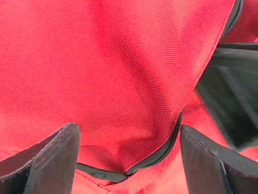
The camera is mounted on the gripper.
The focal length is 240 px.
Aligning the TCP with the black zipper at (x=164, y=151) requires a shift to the right.
